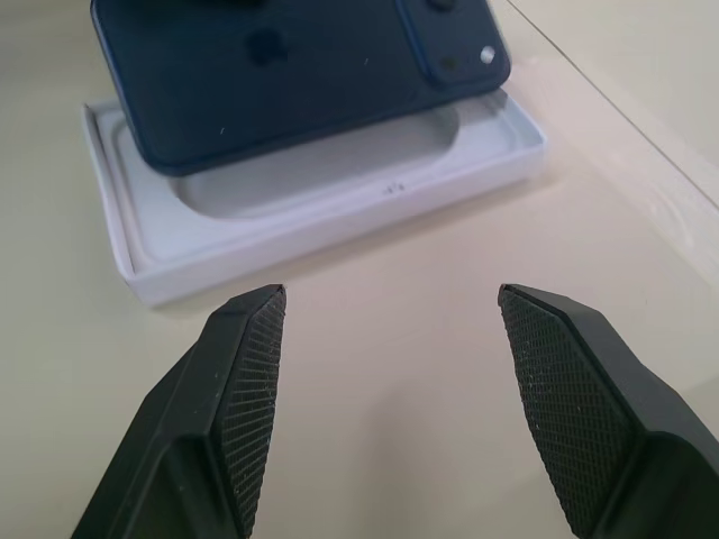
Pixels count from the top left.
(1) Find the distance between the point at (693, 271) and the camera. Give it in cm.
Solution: Roughly 18.9cm.
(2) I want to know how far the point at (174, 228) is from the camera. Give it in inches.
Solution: Roughly 7.1in.
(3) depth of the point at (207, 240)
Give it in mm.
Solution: Roughly 178mm.
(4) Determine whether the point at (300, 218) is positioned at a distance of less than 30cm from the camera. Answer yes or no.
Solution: Yes.
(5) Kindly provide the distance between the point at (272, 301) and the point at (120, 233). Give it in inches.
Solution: Roughly 4.6in.
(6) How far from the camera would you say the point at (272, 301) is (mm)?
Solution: Roughly 88mm.
